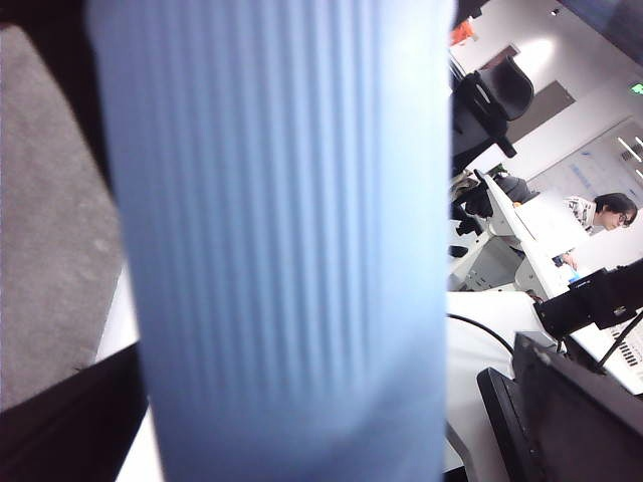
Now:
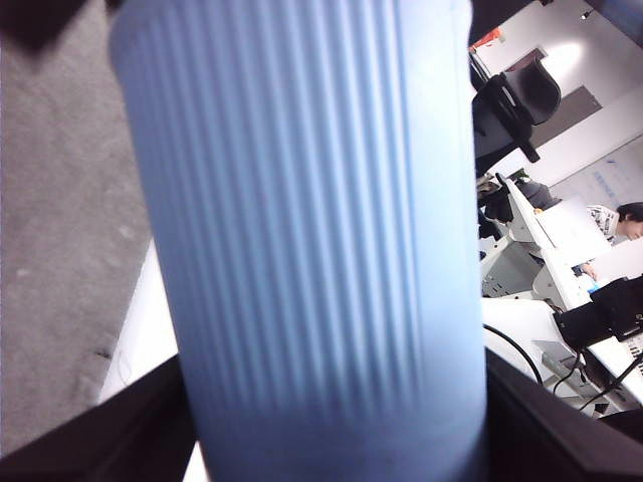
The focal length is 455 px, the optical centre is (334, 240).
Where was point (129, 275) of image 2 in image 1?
[105, 288]
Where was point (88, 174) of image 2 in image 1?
[60, 188]
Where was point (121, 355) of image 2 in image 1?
hidden
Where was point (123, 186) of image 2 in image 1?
[96, 199]
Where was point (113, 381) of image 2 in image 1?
hidden
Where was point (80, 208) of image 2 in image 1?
[53, 223]
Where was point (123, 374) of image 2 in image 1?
hidden
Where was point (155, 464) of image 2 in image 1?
on the gripper
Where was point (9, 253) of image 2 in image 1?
out of view
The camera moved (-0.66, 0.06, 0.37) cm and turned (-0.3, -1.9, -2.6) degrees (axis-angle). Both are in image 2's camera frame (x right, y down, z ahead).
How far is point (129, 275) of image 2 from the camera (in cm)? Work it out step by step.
Match in image 1: (105, 288)
Lens distortion: small
Without the rotation = (105, 288) rotated by (0.3, 1.9, 2.6) degrees = (122, 275)
Parallax in x = 122 - 129 = -7 px, too small to triangulate
Estimated depth: about 33.9 cm
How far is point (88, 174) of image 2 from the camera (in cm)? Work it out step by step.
Match in image 1: (60, 188)
Lens distortion: small
Without the rotation = (60, 188) rotated by (0.3, 1.9, 2.6) degrees = (83, 175)
Parallax in x = 83 - 88 = -5 px, too small to triangulate
Estimated depth: about 35.7 cm
